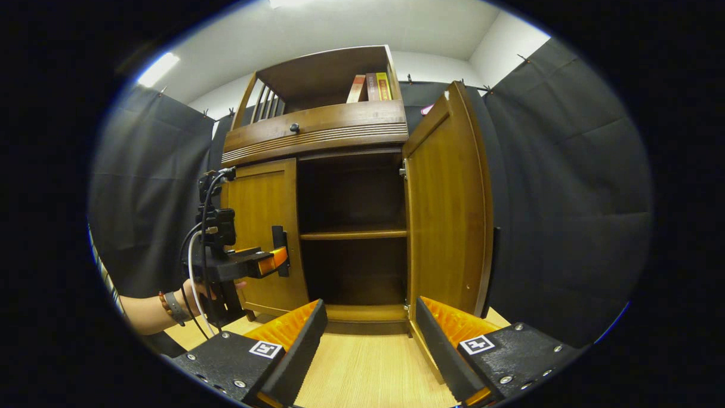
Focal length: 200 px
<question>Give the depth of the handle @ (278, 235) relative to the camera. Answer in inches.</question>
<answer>17.1 inches</answer>
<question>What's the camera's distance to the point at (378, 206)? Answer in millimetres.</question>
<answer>788 millimetres</answer>
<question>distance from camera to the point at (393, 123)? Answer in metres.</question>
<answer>0.445 metres</answer>
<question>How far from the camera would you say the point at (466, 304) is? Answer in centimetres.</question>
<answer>14.6 centimetres</answer>
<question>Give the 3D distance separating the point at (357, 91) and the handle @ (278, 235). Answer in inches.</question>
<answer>25.8 inches</answer>
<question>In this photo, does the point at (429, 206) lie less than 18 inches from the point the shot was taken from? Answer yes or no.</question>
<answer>yes</answer>
